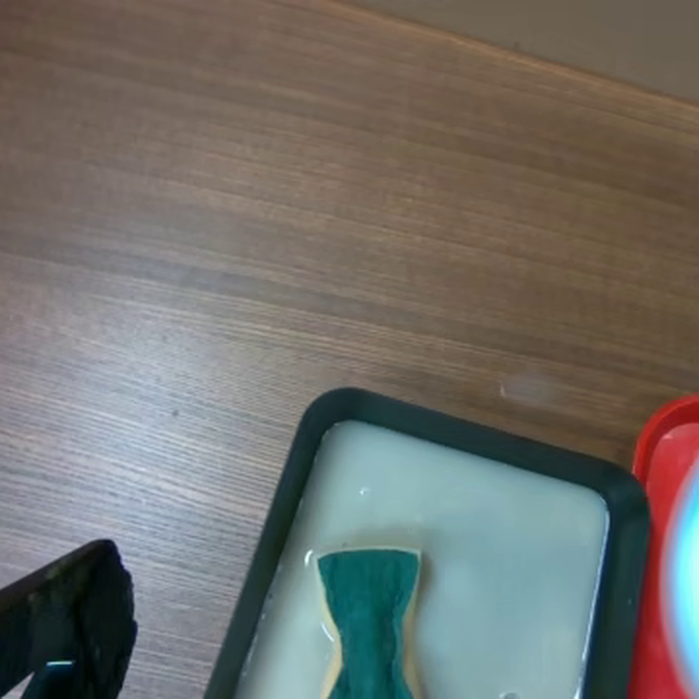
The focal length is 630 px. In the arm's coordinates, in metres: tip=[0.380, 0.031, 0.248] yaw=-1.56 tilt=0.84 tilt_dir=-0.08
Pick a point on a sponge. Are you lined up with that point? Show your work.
Sponge: pixel (369, 575)
Where the gripper would land if lowered vertically: (394, 592)
Gap right in the image ~ -0.012 m
Gap up in the image ~ 0.007 m
Image right, in the arm's axes = (cos(yaw), sin(yaw)) = (cos(-1.56), sin(-1.56)) = (0.011, -1.000)
Image up, in the arm's axes = (-sin(yaw), cos(yaw)) = (1.000, 0.011)
Move = gap right * image right + gap up * image up = -0.012 * (0.011, -1.000) + 0.007 * (1.000, 0.011) = (0.007, 0.012) m
New position = tip + move = (0.380, 0.031) + (0.007, 0.012) = (0.387, 0.043) m
Length of the move = sqrt(0.007**2 + 0.012**2) = 0.014 m
Lined up (within 0.02 m)? 0.014 < 0.02, so yes
